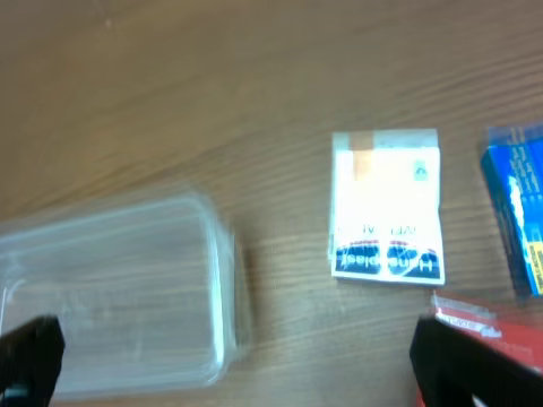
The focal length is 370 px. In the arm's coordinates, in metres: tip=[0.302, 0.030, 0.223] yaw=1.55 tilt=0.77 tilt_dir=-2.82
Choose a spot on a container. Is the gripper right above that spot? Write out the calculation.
Container: pixel (123, 263)
Where the gripper would land: (317, 318)
Offset right in the image ≈ -0.201 m
Offset up in the image ≈ 0.052 m
Image right, in the arm's axes = (cos(yaw), sin(yaw)) = (cos(1.55), sin(1.55)) = (0.021, 1.000)
Image up, in the arm's axes = (-sin(yaw), cos(yaw)) = (-1.000, 0.021)
Move = offset right · image right + offset up · image up = -0.201 · (0.021, 1.000) + 0.052 · (-1.000, 0.021) = (-0.056, -0.200) m
Goal = tip + move = (0.302, 0.030) + (-0.056, -0.200) = (0.246, -0.170) m
Length of the move = √((-0.056)² + (-0.200)²) = 0.208 m
Lined up (within 0.02 m)? 0.208 ≥ 0.02, so no
